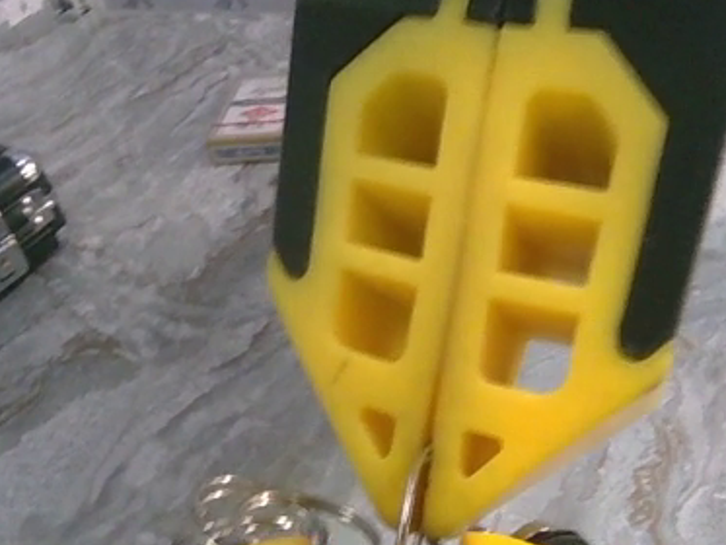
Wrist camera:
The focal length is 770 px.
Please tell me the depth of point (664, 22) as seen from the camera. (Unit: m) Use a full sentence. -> Relative to the camera, point (664, 22) sits at a depth of 0.078 m.
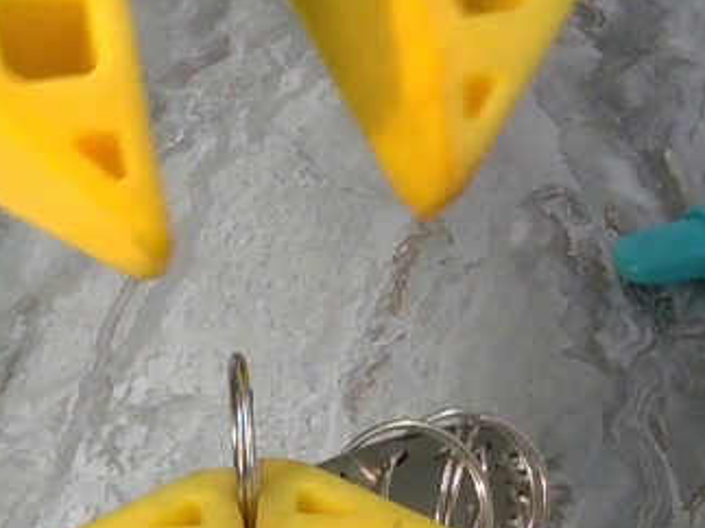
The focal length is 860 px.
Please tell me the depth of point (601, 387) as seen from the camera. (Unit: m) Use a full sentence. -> Relative to the camera, point (601, 387) sits at a depth of 0.336 m.
